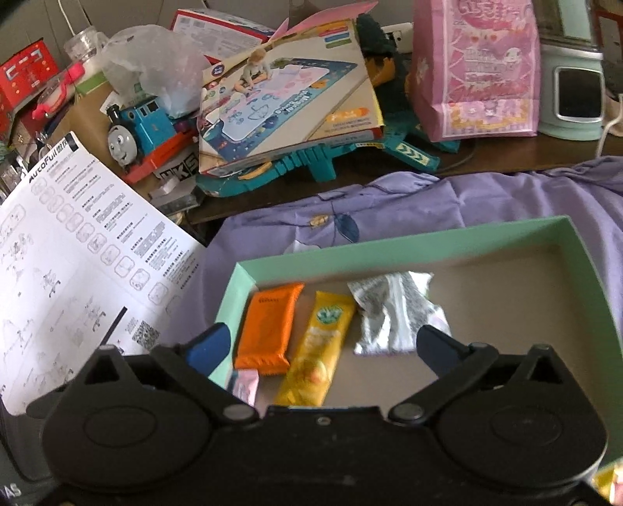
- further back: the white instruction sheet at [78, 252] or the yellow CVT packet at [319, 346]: The white instruction sheet
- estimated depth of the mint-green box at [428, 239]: 27 centimeters
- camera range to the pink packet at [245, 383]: 28 centimeters
